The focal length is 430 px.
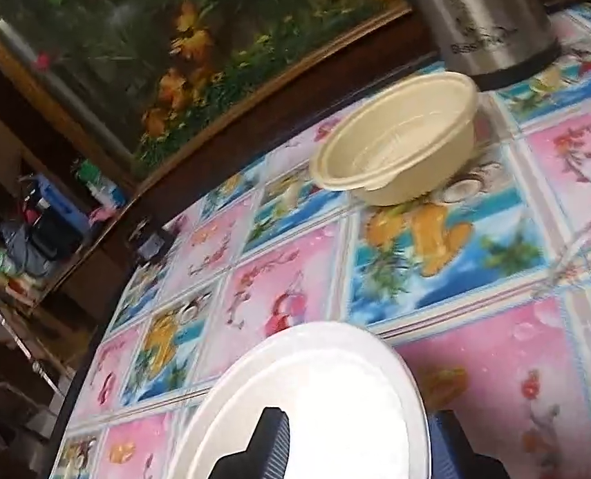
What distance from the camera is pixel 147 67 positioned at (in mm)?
1309

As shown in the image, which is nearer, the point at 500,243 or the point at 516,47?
the point at 500,243

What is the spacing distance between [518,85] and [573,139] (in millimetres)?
121

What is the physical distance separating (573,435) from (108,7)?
1.542 meters

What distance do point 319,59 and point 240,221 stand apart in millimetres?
804

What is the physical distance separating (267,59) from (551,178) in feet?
3.867

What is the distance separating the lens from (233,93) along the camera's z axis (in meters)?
1.311

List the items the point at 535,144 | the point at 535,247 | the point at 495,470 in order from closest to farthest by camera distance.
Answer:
the point at 495,470, the point at 535,247, the point at 535,144

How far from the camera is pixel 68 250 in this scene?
5.520 ft

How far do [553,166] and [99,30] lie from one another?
57.78 inches

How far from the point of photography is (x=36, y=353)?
2.024 metres

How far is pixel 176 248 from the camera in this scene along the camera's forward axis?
2.035 feet

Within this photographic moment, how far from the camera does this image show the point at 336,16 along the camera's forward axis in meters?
1.134

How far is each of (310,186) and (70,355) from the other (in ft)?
7.586

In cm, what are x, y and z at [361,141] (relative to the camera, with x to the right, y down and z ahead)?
(5.8, -9.0, 38.0)

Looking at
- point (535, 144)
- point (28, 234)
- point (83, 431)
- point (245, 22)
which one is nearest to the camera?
point (535, 144)

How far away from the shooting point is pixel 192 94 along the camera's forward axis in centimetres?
132.9

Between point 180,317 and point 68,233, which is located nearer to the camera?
point 180,317

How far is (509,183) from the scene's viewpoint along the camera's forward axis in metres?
0.257

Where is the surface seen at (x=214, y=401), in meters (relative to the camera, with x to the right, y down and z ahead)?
(-0.045, 0.084, 0.213)

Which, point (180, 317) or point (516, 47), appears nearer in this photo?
point (516, 47)

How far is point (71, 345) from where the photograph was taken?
214.6cm

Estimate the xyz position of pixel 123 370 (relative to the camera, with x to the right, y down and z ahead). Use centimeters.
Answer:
(-20.8, 14.5, 45.7)
